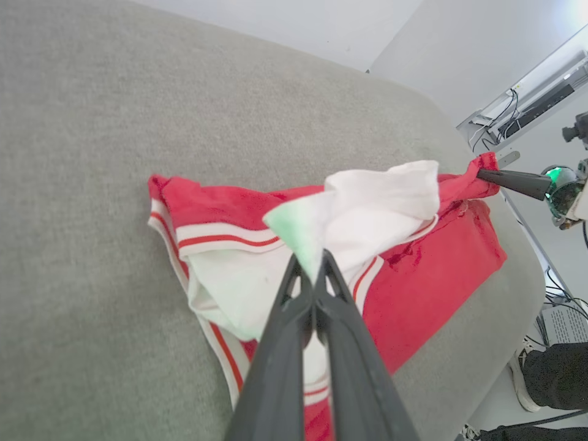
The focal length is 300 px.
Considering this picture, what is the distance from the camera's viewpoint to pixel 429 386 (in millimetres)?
248

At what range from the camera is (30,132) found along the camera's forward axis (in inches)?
7.46

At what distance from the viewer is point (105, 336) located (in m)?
0.16

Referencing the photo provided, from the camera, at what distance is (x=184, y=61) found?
286 millimetres

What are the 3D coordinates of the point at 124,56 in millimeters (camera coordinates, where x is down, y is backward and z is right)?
(-140, -257, -144)

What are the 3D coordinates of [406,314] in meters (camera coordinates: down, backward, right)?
(0.083, -0.264, 0.099)

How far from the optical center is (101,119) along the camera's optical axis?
8.44 inches

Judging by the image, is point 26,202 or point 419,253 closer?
point 26,202

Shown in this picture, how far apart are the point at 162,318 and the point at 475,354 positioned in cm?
29.3

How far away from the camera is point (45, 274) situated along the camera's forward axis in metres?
0.16

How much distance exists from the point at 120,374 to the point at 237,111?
0.721 feet

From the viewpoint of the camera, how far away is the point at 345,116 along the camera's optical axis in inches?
14.27

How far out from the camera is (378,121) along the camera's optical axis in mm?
398

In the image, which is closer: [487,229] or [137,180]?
[137,180]

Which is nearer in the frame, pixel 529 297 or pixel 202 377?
pixel 202 377

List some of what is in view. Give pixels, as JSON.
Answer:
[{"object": "sleeve", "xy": [365, 207]}]

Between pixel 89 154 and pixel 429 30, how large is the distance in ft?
2.36

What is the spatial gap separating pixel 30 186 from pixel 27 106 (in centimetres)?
6.3
